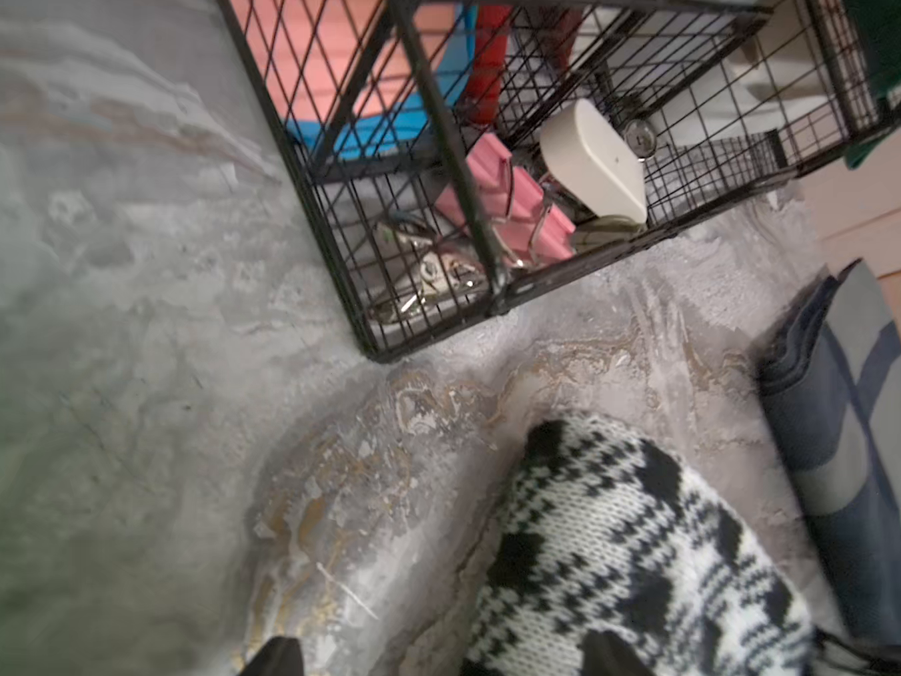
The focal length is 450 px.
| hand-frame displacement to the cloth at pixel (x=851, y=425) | Right: 27.4 centimetres, then down: 6.6 centimetres, then forward: 19.7 centimetres |
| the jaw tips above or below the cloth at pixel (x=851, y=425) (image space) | Below |
